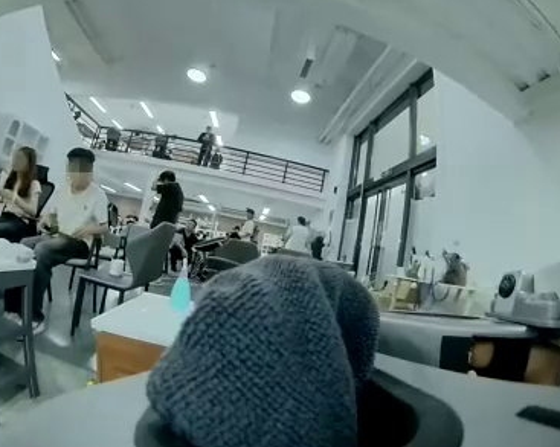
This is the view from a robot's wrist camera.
From this vantage point, how far off is the point at (449, 70)?
(1) 22 centimetres
(2) 40 centimetres
(3) 73 centimetres
(4) 135 centimetres
Answer: 4
what is distance of the bunched cloth at (261, 376) to the camera
(1) 9 centimetres
(2) 3 centimetres
(3) 2 centimetres
(4) 5 centimetres
Answer: 4
Does the point at (113, 328) or the point at (302, 208) sit farther from the camera?
(1) the point at (113, 328)
(2) the point at (302, 208)
Answer: 2
